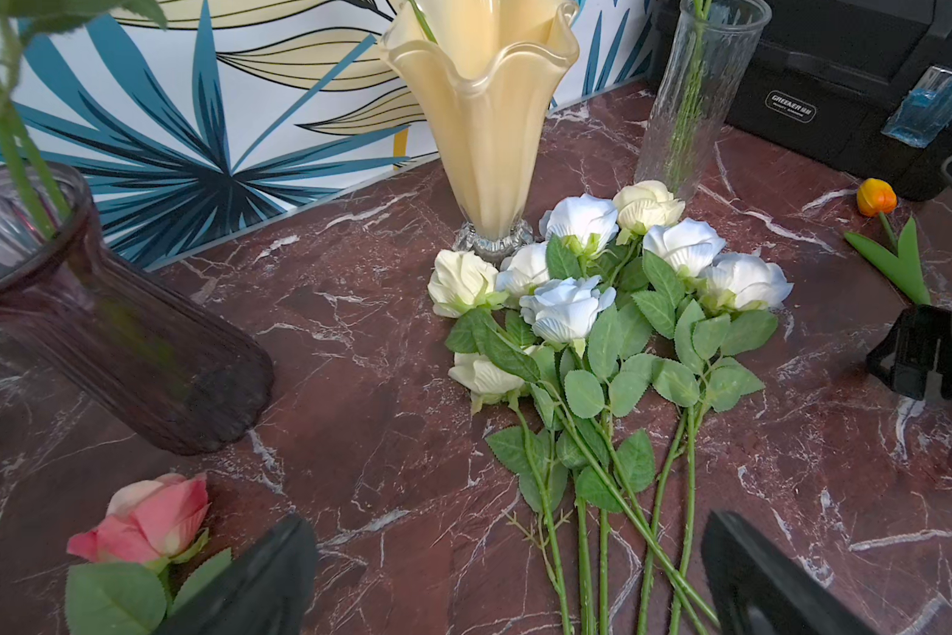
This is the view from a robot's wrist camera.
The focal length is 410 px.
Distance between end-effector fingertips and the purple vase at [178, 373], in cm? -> 30.7 centimetres
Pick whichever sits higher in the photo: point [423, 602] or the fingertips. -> the fingertips
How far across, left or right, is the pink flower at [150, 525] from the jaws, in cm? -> left 24.8 centimetres
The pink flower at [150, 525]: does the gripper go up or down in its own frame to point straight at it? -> down
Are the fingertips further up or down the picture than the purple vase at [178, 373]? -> down
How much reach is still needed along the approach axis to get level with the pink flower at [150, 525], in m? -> 0.123 metres
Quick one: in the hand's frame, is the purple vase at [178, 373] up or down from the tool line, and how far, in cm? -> down 8.9 centimetres
